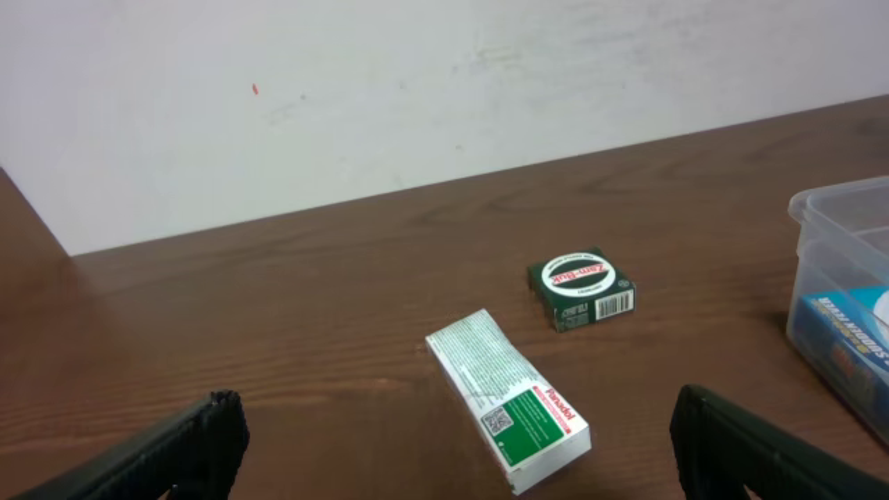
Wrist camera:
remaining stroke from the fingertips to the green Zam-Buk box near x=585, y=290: 21.7 centimeters
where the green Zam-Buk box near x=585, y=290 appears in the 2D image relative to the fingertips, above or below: above
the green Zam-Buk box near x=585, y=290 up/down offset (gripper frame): down 10.2 centimeters
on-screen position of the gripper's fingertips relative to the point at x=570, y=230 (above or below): below
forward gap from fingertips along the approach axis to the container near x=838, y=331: 13.0 centimeters
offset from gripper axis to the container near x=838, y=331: right 21.5 centimeters, down 7.5 centimeters
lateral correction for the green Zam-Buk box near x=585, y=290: right
